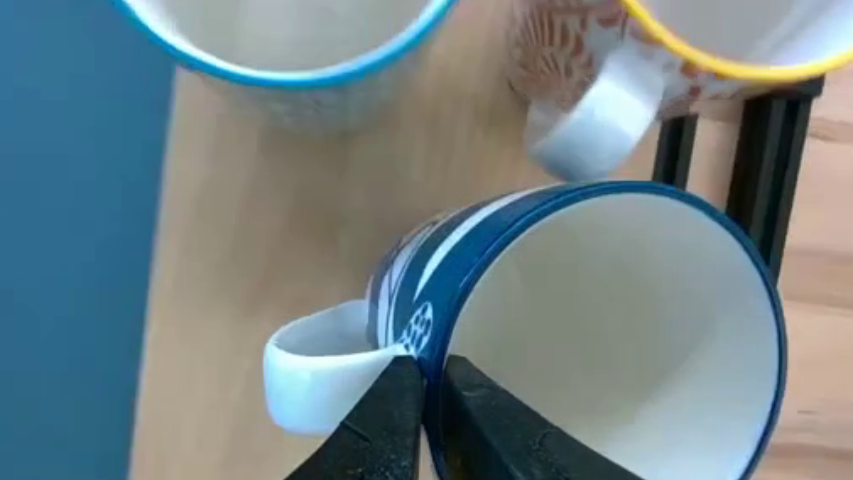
Q1. Is the blue-and-white mug at pixel [593, 357] farther from the camera than the blue-rimmed mug at pixel [281, 32]? Answer farther if so, closer if not.
A1. closer

Q2. Does the blue-rimmed mug at pixel [281, 32] sit left of your fingertips?
A2. yes

Q3. State whether the blue-rimmed mug at pixel [281, 32] lies to the right or left of the blue-and-white mug at pixel [593, 357] as seen in the image.
A3. left

Q4. As the frame is displayed, does the blue-and-white mug at pixel [593, 357] sit down or up from the blue-rimmed mug at pixel [281, 32]?
A4. down

